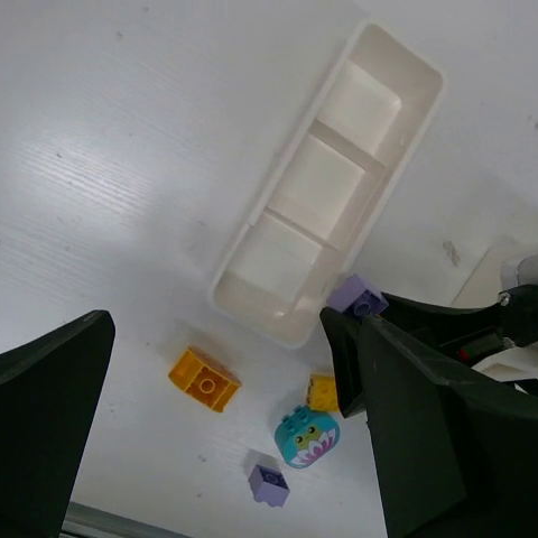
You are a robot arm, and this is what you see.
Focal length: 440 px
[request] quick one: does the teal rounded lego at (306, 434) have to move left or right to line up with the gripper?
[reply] Left.
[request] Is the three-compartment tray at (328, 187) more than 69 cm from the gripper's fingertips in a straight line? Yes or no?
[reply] No.
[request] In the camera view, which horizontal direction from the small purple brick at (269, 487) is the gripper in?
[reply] Left.
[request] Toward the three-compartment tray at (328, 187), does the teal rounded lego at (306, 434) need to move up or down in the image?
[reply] Up.
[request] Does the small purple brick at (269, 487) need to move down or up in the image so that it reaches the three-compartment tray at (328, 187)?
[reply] Up.
